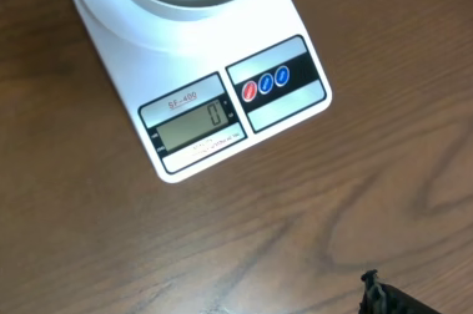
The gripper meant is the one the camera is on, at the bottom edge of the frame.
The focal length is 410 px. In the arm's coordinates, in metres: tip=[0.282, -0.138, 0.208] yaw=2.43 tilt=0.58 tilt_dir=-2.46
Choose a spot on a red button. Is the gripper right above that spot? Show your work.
Red button: pixel (250, 87)
Going straight down, the gripper lands at: (146, 239)
Gap right in the image ~ 0.075 m
Gap up in the image ~ 0.116 m
Image right, in the arm's axes = (cos(yaw), sin(yaw)) = (cos(2.43), sin(2.43)) = (-0.757, 0.653)
Image up, in the arm's axes = (-sin(yaw), cos(yaw)) = (-0.653, -0.757)
Move = gap right * image right + gap up * image up = 0.075 * (-0.757, 0.653) + 0.116 * (-0.653, -0.757) = (-0.133, -0.039) m
Goal = tip + move = (0.282, -0.138) + (-0.133, -0.039) = (0.149, -0.177) m
Length of the move = sqrt((-0.133)**2 + (-0.039)**2) = 0.139 m
Lined up (within 0.02 m)? 0.139 >= 0.02, so no
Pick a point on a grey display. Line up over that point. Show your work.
Grey display: pixel (204, 120)
Going straight down, the gripper lands at: (146, 239)
Gap right in the image ~ 0.040 m
Gap up in the image ~ 0.090 m
Image right, in the arm's axes = (cos(yaw), sin(yaw)) = (cos(2.43), sin(2.43)) = (-0.757, 0.653)
Image up, in the arm's axes = (-sin(yaw), cos(yaw)) = (-0.653, -0.757)
Move = gap right * image right + gap up * image up = 0.040 * (-0.757, 0.653) + 0.090 * (-0.653, -0.757) = (-0.089, -0.042) m
Goal = tip + move = (0.282, -0.138) + (-0.089, -0.042) = (0.193, -0.180) m
Length of the move = sqrt((-0.089)**2 + (-0.042)**2) = 0.098 m
Lined up before moving (within 0.02 m)? 0.098 >= 0.02, so no
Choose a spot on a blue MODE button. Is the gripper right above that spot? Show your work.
Blue MODE button: pixel (283, 75)
Going straight down, the gripper lands at: (146, 239)
Gap right in the image ~ 0.102 m
Gap up in the image ~ 0.127 m
Image right, in the arm's axes = (cos(yaw), sin(yaw)) = (cos(2.43), sin(2.43)) = (-0.757, 0.653)
Image up, in the arm's axes = (-sin(yaw), cos(yaw)) = (-0.653, -0.757)
Move = gap right * image right + gap up * image up = 0.102 * (-0.757, 0.653) + 0.127 * (-0.653, -0.757) = (-0.160, -0.030) m
Goal = tip + move = (0.282, -0.138) + (-0.160, -0.030) = (0.122, -0.168) m
Length of the move = sqrt((-0.160)**2 + (-0.030)**2) = 0.163 m
Lined up (within 0.02 m)? 0.163 >= 0.02, so no
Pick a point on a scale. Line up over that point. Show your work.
Scale: pixel (220, 80)
Going straight down, the gripper lands at: (146, 239)
Gap right in the image ~ 0.052 m
Gap up in the image ~ 0.120 m
Image right, in the arm's axes = (cos(yaw), sin(yaw)) = (cos(2.43), sin(2.43)) = (-0.757, 0.653)
Image up, in the arm's axes = (-sin(yaw), cos(yaw)) = (-0.653, -0.757)
Move = gap right * image right + gap up * image up = 0.052 * (-0.757, 0.653) + 0.120 * (-0.653, -0.757) = (-0.118, -0.057) m
Goal = tip + move = (0.282, -0.138) + (-0.118, -0.057) = (0.164, -0.195) m
Length of the move = sqrt((-0.118)**2 + (-0.057)**2) = 0.131 m
Lined up before moving (within 0.02 m)? 0.131 >= 0.02, so no
